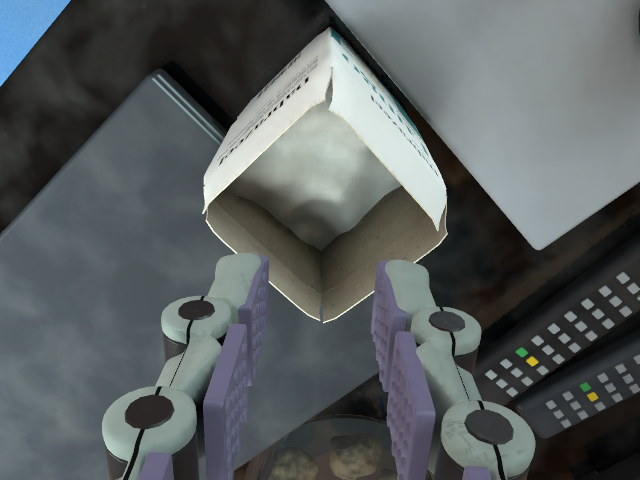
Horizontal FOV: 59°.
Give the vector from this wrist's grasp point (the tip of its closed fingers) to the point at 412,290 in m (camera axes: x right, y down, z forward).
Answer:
(0.022, -0.010, -0.004)

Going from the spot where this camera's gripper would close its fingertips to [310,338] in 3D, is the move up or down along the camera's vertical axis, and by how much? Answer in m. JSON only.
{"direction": "down", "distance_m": 0.045}

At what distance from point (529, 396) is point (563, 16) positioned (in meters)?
0.276

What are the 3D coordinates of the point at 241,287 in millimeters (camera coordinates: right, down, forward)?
(-18, 11, 132)

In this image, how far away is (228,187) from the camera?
0.252 metres

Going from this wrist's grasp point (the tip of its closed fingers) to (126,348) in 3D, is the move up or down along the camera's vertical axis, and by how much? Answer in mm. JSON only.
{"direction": "down", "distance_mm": 53}

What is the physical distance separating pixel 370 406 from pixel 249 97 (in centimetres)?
25.9

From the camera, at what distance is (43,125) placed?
34.8 centimetres

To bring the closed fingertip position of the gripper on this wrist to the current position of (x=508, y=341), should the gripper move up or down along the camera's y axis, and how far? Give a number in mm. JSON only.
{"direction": "down", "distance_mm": 51}

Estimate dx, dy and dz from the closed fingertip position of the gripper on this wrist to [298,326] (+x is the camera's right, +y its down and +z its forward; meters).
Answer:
(-0.015, 0.036, 0.243)

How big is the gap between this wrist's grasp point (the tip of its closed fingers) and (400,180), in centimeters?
8.1

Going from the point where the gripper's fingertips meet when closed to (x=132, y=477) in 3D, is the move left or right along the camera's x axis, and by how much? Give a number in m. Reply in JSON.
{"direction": "left", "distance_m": 0.027}

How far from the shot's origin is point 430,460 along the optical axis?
111 mm

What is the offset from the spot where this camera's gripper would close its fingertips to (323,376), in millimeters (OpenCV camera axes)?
(2, 75, 262)

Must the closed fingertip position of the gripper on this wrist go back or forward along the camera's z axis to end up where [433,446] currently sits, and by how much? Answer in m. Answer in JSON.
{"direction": "back", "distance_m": 0.029}

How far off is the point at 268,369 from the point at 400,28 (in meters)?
0.241

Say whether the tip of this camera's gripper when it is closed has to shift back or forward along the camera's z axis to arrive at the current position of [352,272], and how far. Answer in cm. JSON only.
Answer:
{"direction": "forward", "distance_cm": 11.4}

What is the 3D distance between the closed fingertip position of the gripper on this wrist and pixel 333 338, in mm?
251

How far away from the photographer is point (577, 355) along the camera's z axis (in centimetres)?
42.5

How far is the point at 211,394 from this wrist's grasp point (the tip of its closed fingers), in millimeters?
45
